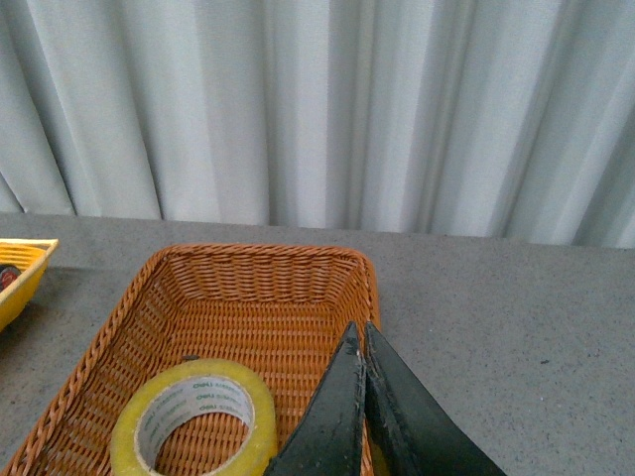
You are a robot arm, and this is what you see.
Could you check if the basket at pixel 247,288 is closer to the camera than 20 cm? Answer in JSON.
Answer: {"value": false}
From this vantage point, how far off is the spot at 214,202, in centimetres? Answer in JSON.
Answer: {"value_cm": 60.3}
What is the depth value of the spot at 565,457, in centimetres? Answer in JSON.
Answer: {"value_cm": 31.9}
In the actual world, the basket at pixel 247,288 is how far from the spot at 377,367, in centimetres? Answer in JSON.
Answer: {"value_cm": 38.5}
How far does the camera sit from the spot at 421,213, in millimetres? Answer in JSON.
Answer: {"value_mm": 622}
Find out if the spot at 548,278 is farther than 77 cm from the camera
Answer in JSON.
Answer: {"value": false}
